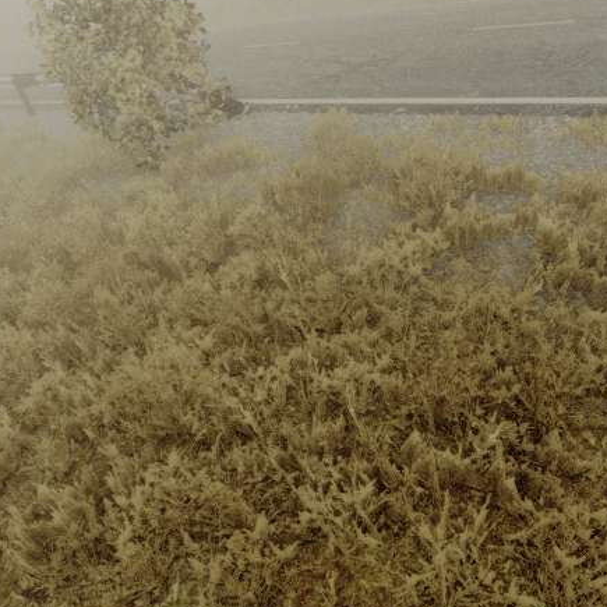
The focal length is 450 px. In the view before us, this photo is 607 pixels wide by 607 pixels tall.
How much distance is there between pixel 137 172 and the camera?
7.16 metres

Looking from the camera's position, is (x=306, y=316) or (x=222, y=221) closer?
(x=306, y=316)

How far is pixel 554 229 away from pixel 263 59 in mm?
8808

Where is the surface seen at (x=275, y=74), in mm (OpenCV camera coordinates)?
(-613, -4774, 9435)

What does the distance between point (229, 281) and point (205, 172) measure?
3.02 m

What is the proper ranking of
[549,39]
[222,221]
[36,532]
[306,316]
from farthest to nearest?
[549,39]
[222,221]
[306,316]
[36,532]

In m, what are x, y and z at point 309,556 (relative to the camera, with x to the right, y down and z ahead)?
(0.03, 1.51, 2.63)

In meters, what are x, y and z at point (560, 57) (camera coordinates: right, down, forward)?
(3.99, -3.83, 7.33)

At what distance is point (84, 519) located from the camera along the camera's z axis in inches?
112

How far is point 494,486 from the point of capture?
278cm

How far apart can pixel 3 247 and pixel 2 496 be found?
119 inches

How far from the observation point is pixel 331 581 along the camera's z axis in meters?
2.31

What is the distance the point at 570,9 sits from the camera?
9.36m

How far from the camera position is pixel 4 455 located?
3228 mm

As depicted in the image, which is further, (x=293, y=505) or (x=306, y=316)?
(x=306, y=316)

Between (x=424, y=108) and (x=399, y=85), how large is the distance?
39.5 inches

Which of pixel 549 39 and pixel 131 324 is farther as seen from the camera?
pixel 549 39

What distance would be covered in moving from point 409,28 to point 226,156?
654cm

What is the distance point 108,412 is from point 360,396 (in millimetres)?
1852

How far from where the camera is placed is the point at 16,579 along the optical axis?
2.72 m

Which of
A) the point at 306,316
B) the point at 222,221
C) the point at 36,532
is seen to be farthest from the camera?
the point at 222,221

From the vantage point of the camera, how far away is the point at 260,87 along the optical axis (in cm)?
902

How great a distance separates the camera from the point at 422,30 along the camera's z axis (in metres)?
10.0
